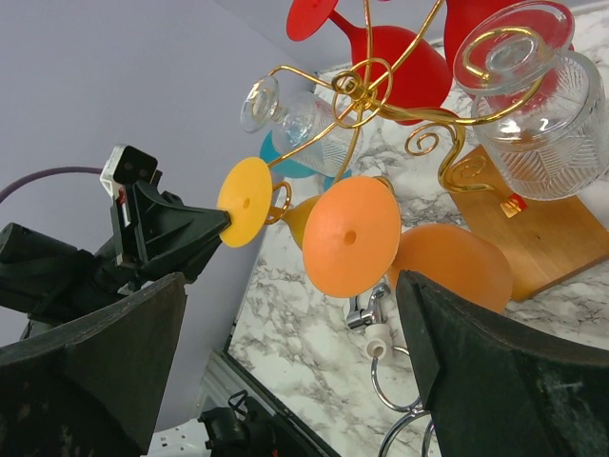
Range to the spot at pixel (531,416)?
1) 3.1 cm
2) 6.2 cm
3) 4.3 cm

2) 6.2 cm

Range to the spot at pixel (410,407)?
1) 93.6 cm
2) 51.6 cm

2) 51.6 cm

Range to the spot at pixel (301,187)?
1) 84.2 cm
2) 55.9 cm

1) 84.2 cm

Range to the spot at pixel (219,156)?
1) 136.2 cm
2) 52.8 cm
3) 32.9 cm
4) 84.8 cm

4) 84.8 cm

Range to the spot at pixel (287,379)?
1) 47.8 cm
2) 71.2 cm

2) 71.2 cm

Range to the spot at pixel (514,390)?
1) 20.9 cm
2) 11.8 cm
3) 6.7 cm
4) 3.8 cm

3) 6.7 cm

